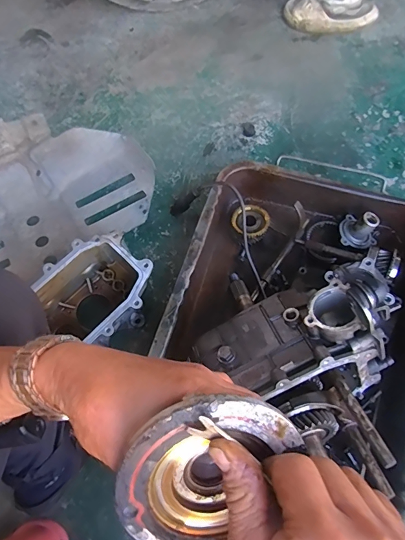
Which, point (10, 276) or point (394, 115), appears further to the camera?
point (394, 115)

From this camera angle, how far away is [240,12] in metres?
1.127

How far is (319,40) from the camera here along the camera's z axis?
3.508 feet

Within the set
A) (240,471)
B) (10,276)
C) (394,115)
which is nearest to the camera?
(240,471)

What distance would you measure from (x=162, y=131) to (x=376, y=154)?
20.64 inches

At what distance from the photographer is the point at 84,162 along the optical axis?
0.888 metres

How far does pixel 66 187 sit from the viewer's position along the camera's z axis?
886 mm

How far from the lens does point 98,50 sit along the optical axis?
1076mm

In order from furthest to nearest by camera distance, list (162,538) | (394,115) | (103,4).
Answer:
(103,4)
(394,115)
(162,538)

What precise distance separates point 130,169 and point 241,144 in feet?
0.914

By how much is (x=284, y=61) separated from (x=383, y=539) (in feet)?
3.701

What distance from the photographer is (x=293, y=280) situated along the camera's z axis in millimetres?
754

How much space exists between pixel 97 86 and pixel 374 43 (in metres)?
0.773

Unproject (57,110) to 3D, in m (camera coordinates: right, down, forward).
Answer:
(-0.380, -0.419, 0.990)

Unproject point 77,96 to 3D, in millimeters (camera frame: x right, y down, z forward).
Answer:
(-336, -468, 1015)

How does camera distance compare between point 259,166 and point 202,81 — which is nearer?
point 259,166

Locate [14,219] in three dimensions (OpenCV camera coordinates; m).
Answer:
(-0.430, -0.116, 0.860)

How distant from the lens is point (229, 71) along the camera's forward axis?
3.371 ft

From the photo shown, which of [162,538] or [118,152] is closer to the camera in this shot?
[162,538]

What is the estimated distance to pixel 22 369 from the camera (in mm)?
238

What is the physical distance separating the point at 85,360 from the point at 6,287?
0.198m

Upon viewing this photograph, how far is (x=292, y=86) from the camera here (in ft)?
3.270
